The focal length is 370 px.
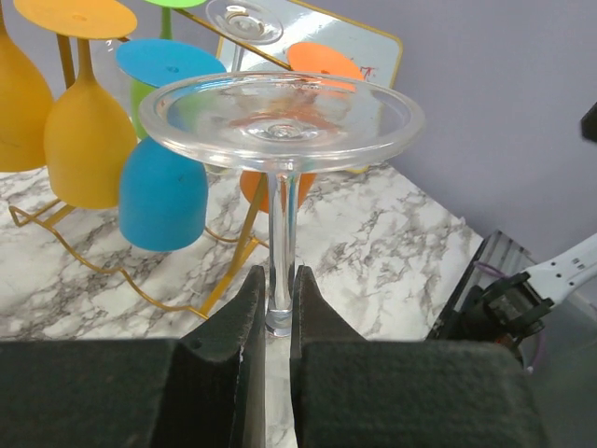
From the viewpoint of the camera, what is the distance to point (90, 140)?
310mm

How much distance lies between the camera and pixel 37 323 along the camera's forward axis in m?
0.43

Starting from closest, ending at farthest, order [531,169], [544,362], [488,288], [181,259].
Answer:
[181,259]
[488,288]
[544,362]
[531,169]

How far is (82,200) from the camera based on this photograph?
344mm

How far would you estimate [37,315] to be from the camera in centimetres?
43.6

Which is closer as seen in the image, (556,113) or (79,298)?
(79,298)

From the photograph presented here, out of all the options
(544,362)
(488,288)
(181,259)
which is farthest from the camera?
(544,362)

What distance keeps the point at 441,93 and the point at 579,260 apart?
43.8cm

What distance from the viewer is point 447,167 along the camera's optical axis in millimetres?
849

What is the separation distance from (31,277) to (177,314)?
187 millimetres

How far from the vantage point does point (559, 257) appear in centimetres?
52.6

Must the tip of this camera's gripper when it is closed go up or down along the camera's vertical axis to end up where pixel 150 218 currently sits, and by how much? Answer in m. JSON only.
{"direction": "up", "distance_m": 0.027}

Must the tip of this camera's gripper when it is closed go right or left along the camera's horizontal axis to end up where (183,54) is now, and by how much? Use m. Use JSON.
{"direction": "left", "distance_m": 0.082}

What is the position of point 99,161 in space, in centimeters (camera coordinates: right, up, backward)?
(-17.9, 6.0, -32.2)

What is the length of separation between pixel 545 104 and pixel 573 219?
24.8 cm

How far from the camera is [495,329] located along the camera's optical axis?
57.4 cm

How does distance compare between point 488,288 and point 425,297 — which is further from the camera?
point 425,297

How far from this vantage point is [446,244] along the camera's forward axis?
77.1 cm

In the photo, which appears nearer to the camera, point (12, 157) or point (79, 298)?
point (12, 157)

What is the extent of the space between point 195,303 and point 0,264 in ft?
0.81

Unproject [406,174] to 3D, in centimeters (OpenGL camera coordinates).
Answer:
(26.4, 13.7, -92.1)

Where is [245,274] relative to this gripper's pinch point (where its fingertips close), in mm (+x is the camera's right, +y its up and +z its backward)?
(-79, -52, -414)

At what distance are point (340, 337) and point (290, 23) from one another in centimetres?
73.1

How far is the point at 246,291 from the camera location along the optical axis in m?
0.11

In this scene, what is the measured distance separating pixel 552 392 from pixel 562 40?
1.971 ft

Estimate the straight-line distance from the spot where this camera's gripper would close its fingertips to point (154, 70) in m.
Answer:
0.19

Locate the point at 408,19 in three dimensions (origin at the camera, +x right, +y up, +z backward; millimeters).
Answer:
(220, 432, -747)
